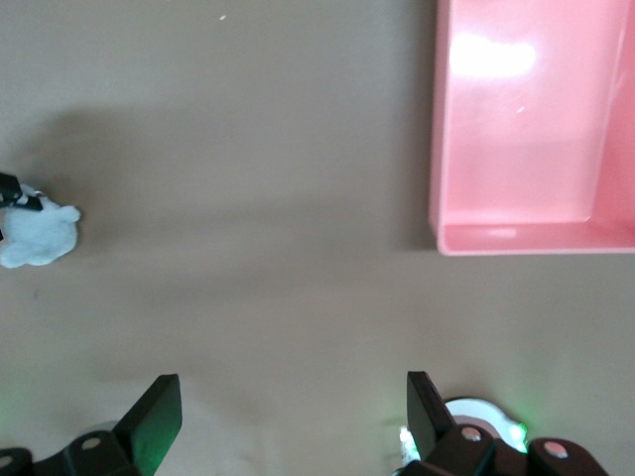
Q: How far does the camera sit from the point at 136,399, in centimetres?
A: 66.8 cm
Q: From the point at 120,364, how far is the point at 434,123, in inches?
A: 24.7 in
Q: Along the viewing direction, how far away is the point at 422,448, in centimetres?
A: 12.7 cm
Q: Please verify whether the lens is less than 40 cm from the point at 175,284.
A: No
